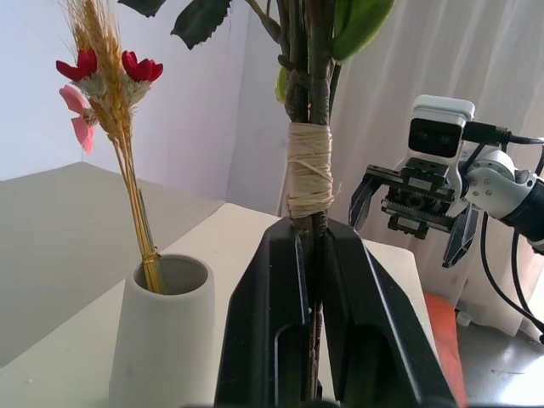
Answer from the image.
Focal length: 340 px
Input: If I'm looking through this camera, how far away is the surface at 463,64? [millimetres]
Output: ~1160 mm
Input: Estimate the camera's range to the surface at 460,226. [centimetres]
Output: ~25.6 cm
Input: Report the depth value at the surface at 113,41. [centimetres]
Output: ~20.8 cm
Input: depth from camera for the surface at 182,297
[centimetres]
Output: ~20.6 cm
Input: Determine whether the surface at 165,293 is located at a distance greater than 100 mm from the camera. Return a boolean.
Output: true
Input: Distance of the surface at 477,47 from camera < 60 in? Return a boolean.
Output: true
